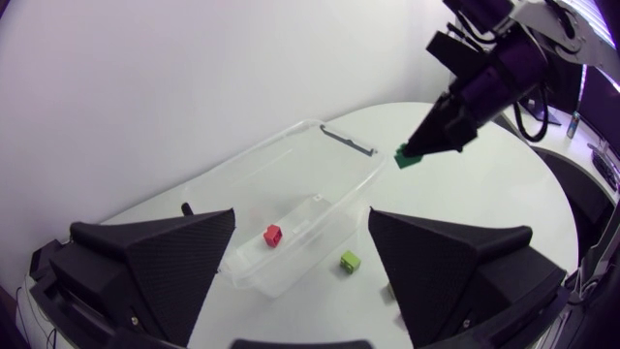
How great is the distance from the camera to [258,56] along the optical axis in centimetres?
53.1

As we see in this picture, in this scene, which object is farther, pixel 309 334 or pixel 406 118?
pixel 406 118

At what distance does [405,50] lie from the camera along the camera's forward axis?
2.629 ft

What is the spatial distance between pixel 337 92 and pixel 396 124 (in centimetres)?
23.5

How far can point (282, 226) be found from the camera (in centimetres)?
44.6

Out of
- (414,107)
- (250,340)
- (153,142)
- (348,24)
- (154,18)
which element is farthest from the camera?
(414,107)

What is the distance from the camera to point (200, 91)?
0.50 meters

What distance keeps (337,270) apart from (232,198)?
22.6cm

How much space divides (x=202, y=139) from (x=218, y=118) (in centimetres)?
7.2

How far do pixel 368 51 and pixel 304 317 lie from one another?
0.81 m

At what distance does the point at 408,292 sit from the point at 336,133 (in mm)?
345

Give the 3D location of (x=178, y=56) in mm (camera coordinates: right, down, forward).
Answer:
(-291, -240, 422)

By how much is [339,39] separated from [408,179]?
1.562ft

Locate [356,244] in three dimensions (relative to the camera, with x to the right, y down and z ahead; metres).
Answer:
(0.108, 0.167, 0.390)

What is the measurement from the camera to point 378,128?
2.283ft

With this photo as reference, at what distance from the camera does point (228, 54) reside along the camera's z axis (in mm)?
490

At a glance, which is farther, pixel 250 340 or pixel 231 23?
pixel 231 23

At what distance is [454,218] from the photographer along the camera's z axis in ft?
1.27

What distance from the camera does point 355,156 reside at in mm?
373

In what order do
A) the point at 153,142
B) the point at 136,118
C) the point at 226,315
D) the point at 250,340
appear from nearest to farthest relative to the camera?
1. the point at 250,340
2. the point at 226,315
3. the point at 136,118
4. the point at 153,142

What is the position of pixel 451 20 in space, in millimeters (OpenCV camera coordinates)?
(880, -804, 873)

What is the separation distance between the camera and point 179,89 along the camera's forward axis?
0.46 metres
